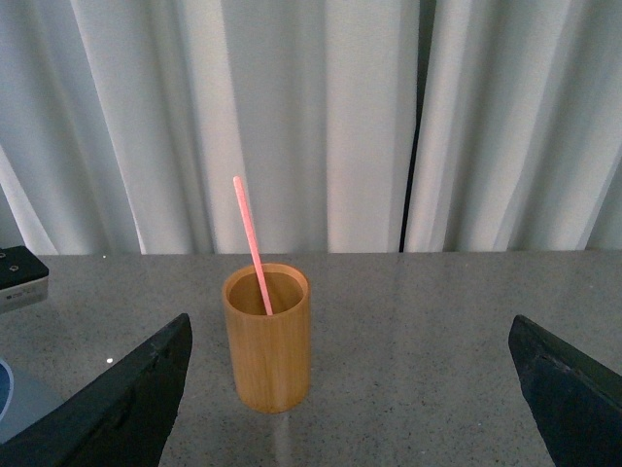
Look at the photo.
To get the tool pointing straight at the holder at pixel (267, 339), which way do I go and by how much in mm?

I'd say 47 mm to the left and 173 mm down.

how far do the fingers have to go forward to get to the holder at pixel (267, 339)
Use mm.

Roughly 170 mm.

